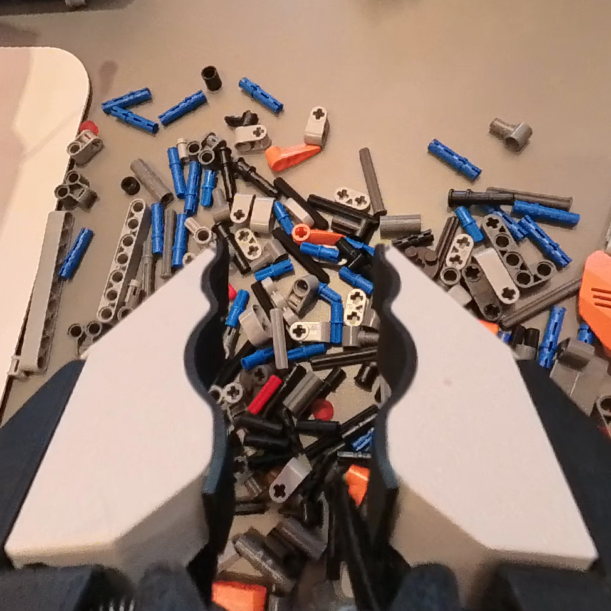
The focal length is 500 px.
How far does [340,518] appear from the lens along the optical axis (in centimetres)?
16.9

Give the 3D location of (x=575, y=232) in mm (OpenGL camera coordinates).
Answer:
(102, 28, -192)

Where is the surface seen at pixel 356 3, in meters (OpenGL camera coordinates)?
(0.024, 0.142, -0.236)

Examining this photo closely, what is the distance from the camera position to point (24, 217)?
228 mm

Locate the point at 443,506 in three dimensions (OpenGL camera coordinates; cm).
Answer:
(1.8, -2.7, -6.7)

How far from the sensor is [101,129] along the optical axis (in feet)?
0.79

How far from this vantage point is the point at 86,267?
0.22 meters

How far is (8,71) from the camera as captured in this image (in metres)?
0.25

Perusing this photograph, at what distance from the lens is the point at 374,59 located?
22.7 cm

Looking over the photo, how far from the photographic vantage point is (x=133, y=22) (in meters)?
0.25

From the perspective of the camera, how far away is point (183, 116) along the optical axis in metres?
0.23

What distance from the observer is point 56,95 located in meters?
0.24
